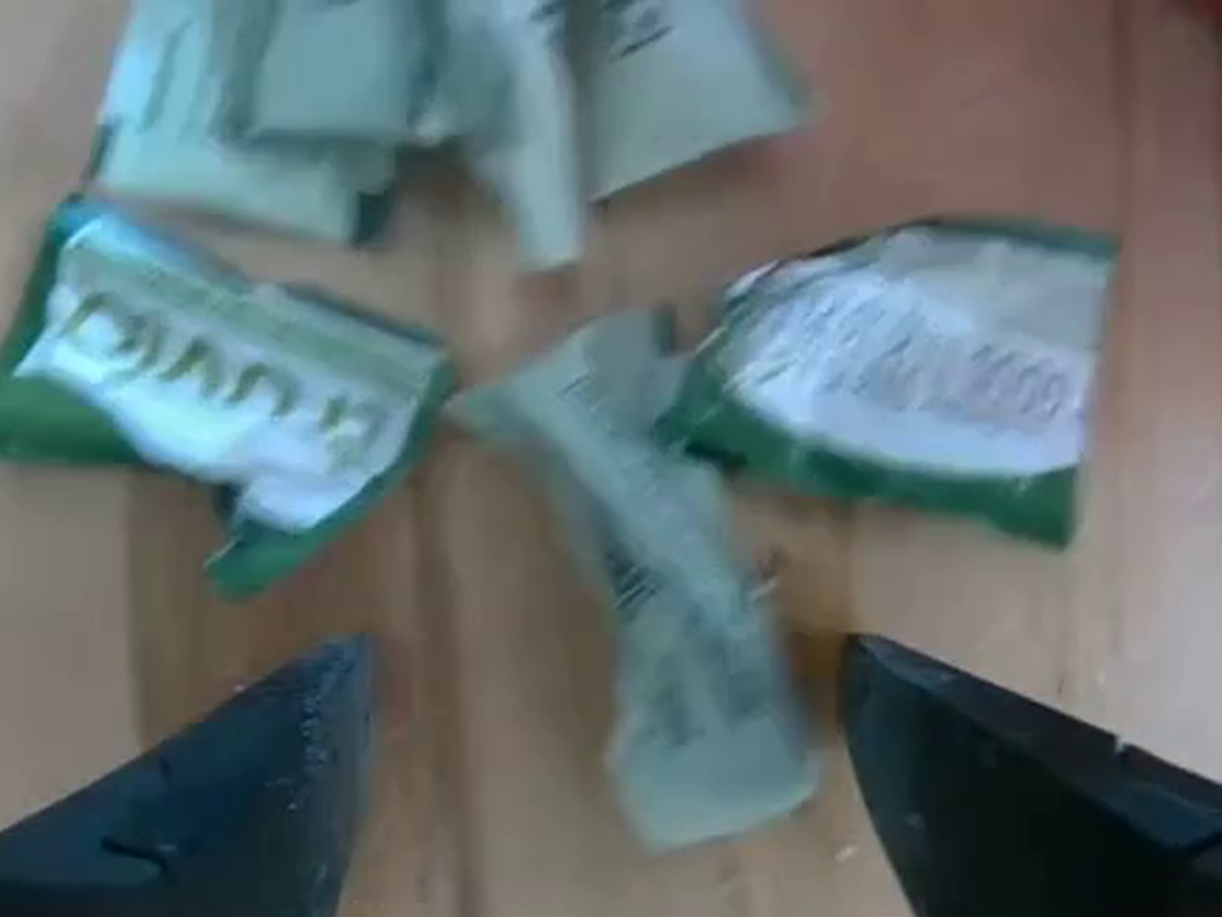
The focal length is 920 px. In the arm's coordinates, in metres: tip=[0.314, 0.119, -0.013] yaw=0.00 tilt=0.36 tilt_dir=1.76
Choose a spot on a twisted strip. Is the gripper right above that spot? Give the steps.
Twisted strip: at (667, 605)
Where the gripper would land: (620, 667)
Error right in the picture ~ 0.006 m
Error up in the picture ~ 0.007 m
Picture right, in the arm's axes = (cos(yaw), sin(yaw)) = (cos(0.00), sin(0.00)) = (1.000, 0.000)
Picture up, in the arm's axes = (-sin(yaw), cos(yaw)) = (0.000, 1.000)
Move = error right * picture right + error up * picture up = 0.006 * (1.000, 0.000) + 0.007 * (0.000, 1.000) = (0.006, 0.007) m
New position = tip + move = (0.314, 0.119) + (0.006, 0.007) = (0.320, 0.126) m
Length of the move = sqrt(0.006**2 + 0.007**2) = 0.009 m
Lined up (within 0.02 m)? 0.009 < 0.02, so yes
